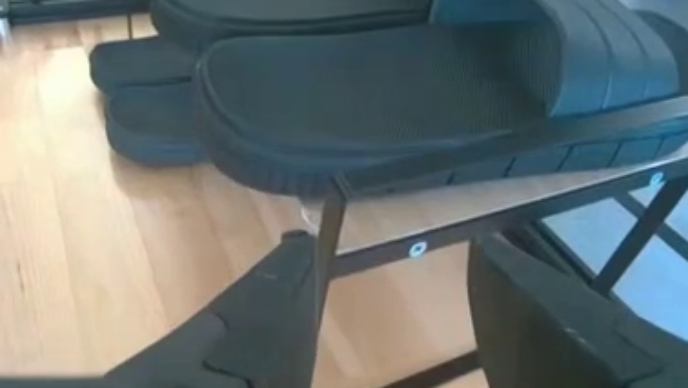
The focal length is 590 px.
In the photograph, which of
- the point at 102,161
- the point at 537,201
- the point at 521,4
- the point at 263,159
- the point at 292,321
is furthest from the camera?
the point at 102,161

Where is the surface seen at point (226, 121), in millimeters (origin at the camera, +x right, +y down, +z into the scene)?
(-40, -25, 202)

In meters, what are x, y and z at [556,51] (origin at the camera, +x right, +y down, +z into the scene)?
(0.083, -0.056, 0.230)

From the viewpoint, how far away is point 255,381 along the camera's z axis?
0.066 m

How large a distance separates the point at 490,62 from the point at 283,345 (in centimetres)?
21.7

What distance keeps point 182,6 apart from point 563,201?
7.50 inches

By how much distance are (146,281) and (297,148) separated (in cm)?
21.4

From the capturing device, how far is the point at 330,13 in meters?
0.284

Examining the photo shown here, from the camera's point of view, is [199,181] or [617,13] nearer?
[617,13]

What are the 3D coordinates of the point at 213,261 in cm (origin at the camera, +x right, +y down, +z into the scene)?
(-8.5, 4.4, 38.7)

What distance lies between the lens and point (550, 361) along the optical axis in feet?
0.245

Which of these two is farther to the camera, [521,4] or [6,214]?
[6,214]

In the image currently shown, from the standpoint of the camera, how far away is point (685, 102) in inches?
9.77

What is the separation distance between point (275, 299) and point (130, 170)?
39.7 cm

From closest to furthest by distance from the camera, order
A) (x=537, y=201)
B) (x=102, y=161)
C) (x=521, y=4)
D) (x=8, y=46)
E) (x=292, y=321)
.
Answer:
(x=292, y=321)
(x=537, y=201)
(x=521, y=4)
(x=102, y=161)
(x=8, y=46)

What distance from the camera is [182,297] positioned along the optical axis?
1.192ft

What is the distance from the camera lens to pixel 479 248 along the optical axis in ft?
0.331

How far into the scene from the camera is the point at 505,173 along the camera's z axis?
238 millimetres

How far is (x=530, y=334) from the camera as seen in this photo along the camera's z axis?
79mm

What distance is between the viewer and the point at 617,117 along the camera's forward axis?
239 mm

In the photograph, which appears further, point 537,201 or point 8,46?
point 8,46

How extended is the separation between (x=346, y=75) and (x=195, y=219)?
0.708 ft

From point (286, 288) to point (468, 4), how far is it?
0.247 m
